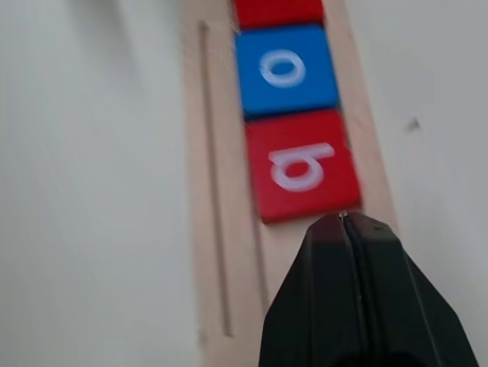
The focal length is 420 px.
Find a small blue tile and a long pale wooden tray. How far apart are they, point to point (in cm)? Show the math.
Small blue tile: pixel (286, 72), depth ≈ 14.8 cm
Long pale wooden tray: pixel (244, 256), depth ≈ 13.4 cm
Offset in the image plane ≈ 6.4 cm
Depth offset = 14.8 − 13.4 = 1.4 cm
Distance = √(offset in the image plane² + depth offset²) = √(6.4² + 1.4²) = 6.6 cm
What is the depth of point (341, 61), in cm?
15.8
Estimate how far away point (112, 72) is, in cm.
15.6
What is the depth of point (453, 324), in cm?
6.6
